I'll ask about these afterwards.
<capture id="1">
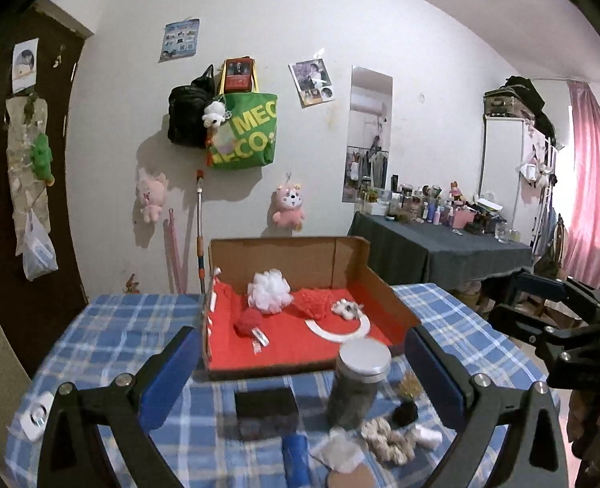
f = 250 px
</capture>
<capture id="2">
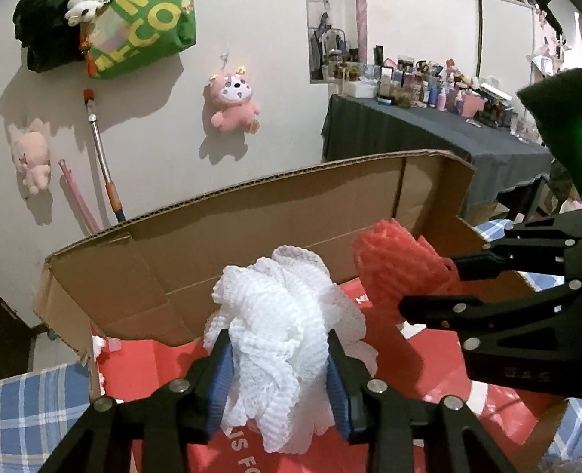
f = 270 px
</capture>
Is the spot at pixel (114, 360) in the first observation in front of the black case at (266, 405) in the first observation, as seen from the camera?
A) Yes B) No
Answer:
B) No
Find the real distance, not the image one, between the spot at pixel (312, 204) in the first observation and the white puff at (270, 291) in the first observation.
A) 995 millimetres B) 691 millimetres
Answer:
A) 995 millimetres
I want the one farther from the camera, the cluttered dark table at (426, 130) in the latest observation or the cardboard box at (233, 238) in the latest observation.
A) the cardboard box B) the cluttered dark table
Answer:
B) the cluttered dark table
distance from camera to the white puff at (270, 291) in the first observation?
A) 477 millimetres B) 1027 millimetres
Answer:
A) 477 millimetres
